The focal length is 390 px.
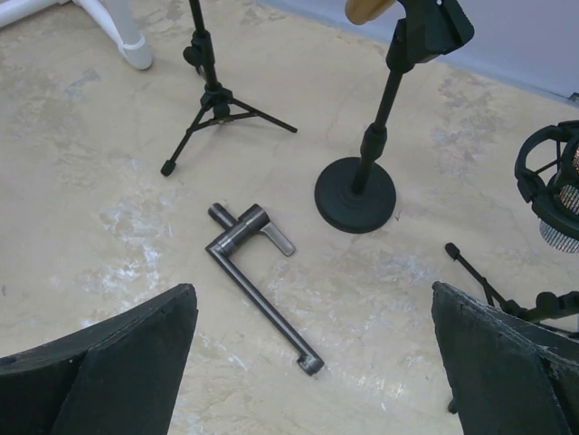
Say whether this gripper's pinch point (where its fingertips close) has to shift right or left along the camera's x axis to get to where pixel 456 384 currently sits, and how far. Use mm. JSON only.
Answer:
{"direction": "right", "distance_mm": 42}

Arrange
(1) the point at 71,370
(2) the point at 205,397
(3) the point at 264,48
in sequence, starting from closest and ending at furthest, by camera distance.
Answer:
(1) the point at 71,370
(2) the point at 205,397
(3) the point at 264,48

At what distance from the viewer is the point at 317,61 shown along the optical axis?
626 mm

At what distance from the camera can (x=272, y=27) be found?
2.142 feet

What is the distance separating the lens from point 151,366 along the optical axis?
10.8cm

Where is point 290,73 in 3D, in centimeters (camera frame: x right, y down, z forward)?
(0.3, -22.3, 61.5)

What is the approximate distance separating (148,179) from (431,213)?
1.255 ft

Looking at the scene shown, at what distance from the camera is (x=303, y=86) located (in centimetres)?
60.6

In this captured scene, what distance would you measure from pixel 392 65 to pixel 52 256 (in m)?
0.447

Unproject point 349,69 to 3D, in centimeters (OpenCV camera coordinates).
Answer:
(9.7, -23.5, 62.1)

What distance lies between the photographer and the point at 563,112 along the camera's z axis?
23.41 inches

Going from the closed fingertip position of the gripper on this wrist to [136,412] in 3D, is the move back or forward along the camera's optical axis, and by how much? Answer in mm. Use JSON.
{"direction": "back", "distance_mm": 49}

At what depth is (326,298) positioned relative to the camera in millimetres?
477

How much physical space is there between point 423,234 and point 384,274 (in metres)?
0.080

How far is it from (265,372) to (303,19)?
1.819ft

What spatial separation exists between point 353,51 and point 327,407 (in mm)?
527

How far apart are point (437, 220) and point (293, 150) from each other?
221 millimetres

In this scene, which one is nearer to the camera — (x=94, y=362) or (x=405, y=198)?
(x=94, y=362)

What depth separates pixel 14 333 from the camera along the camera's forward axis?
46.1cm

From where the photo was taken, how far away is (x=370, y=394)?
43.4 centimetres

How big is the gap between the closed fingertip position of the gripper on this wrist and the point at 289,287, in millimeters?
340

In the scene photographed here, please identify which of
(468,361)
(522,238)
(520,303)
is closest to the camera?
(468,361)

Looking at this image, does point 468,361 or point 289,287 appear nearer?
point 468,361

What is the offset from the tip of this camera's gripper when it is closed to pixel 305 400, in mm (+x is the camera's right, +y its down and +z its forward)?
(8, 174, 285)

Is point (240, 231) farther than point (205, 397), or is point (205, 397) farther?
point (240, 231)

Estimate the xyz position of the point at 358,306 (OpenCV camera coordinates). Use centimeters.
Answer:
(8.5, 10.8, 47.3)

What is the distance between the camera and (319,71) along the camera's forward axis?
61.8 cm
